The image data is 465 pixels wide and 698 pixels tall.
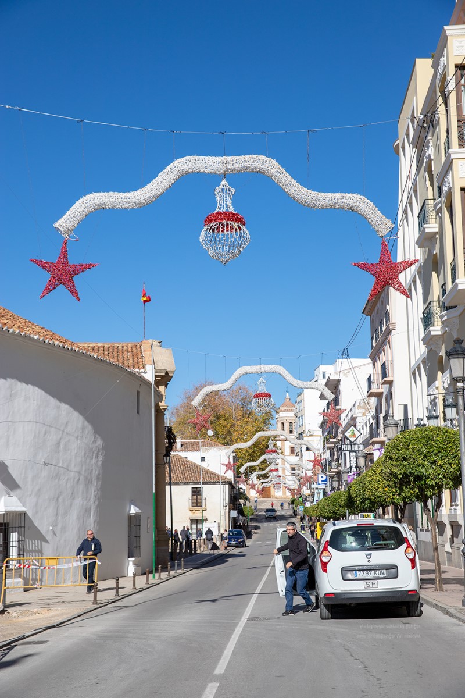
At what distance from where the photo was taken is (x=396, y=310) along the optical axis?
142 ft

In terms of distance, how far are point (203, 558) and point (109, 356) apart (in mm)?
14469

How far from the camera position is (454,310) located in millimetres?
23812

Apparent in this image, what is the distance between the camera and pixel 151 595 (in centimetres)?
2088

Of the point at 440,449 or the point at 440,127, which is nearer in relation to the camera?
the point at 440,449

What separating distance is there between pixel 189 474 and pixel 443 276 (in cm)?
4685

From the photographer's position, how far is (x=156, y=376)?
119ft

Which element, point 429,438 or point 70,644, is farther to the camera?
point 429,438

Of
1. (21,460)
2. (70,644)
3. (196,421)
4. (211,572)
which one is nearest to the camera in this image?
(70,644)

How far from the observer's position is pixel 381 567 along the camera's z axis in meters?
12.4

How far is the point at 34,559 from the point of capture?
21.8 metres

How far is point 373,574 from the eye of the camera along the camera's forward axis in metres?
12.4

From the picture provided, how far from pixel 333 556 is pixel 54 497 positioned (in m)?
12.4

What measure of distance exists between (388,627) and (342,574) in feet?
3.57

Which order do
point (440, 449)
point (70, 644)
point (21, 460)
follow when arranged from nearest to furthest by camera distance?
point (70, 644), point (440, 449), point (21, 460)

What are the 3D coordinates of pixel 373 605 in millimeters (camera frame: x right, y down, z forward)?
(2751, 4996, 15227)

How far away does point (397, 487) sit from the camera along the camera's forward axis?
18797 millimetres

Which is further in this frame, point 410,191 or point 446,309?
point 410,191

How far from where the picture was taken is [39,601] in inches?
740

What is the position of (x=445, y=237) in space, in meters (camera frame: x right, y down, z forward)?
(6.37, -3.33, 23.33)

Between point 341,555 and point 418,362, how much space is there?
22097 mm

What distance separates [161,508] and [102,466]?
420 inches

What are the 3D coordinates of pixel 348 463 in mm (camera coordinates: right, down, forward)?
(9808, 9710, 66000)
